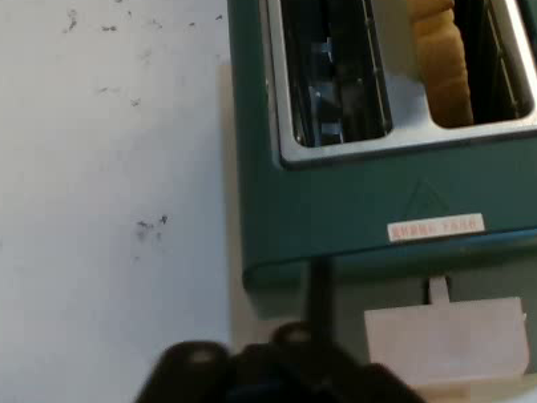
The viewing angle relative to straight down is 28 degrees.
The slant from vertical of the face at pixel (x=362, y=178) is 88 degrees.
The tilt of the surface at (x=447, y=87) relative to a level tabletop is 73 degrees.
